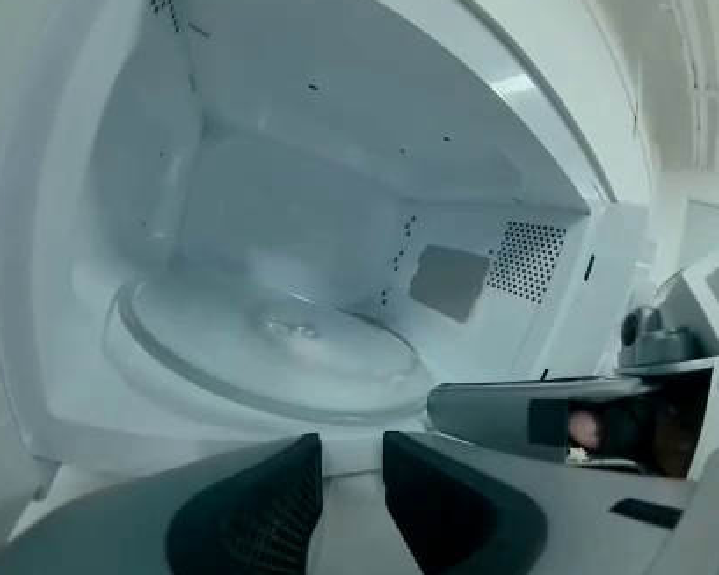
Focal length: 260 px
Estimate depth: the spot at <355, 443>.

approximately 0.133 metres

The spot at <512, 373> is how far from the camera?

approximately 0.191 metres

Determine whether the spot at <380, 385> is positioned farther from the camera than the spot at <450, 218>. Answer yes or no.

no

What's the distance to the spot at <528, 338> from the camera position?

approximately 0.187 metres

